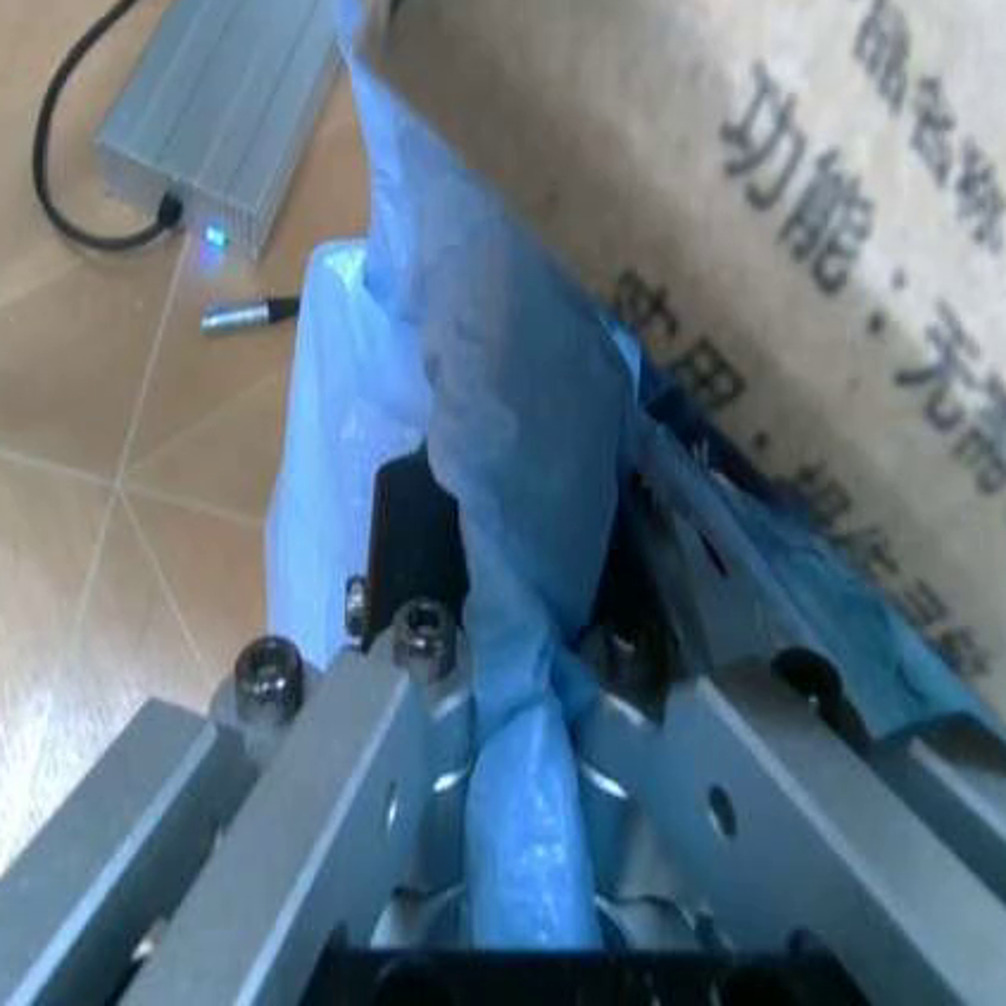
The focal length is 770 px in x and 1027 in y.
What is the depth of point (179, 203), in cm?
59.4
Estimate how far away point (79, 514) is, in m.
0.520
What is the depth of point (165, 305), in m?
0.587
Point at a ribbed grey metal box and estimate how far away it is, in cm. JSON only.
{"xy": [208, 124], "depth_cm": 60.3}
